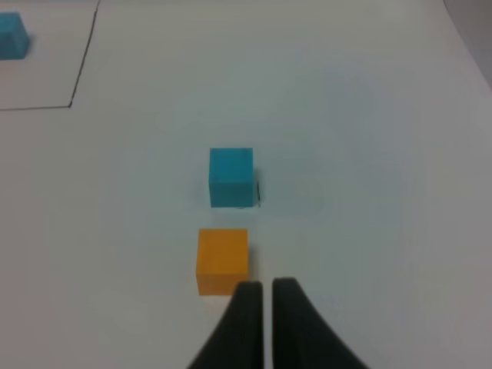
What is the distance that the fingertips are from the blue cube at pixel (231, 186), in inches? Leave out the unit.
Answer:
11.8
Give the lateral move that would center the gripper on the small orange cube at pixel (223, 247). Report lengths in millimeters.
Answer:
left 15
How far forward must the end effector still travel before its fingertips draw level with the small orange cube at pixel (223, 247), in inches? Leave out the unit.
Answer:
8.9
